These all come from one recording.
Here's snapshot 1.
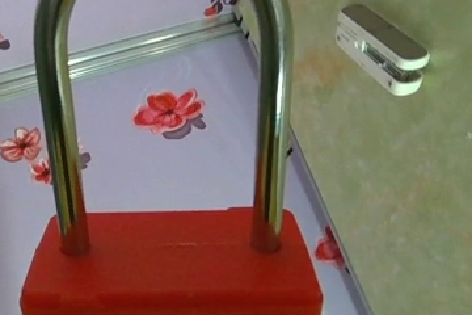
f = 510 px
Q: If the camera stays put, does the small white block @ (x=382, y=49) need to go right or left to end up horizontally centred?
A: Left
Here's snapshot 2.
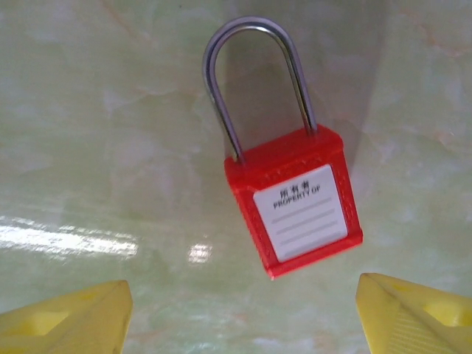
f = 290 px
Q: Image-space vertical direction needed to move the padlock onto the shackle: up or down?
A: Up
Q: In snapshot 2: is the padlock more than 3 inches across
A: No
